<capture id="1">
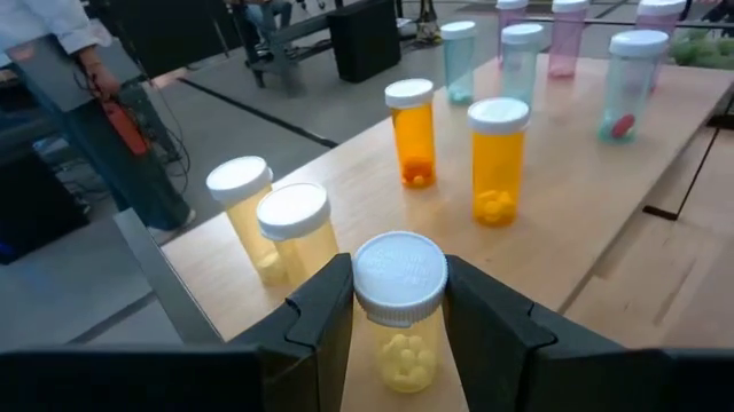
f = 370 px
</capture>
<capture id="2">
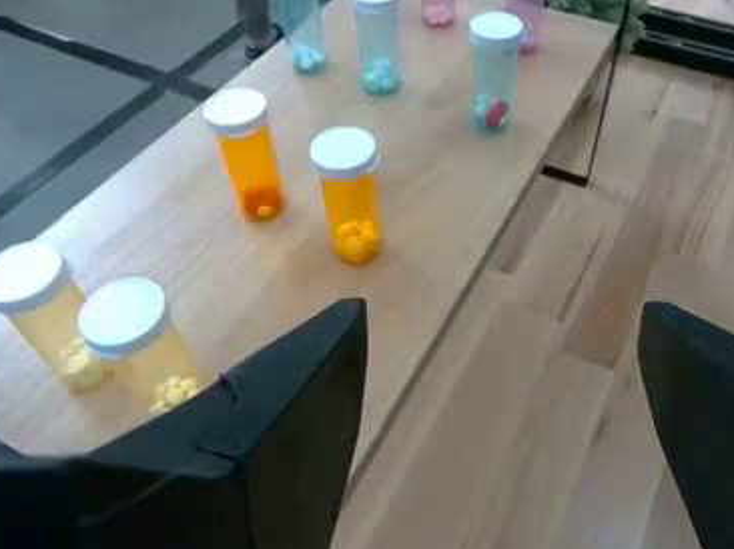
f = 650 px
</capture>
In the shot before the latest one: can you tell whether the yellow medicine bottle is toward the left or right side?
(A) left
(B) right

B

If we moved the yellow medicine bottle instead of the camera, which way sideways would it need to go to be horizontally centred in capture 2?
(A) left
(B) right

B

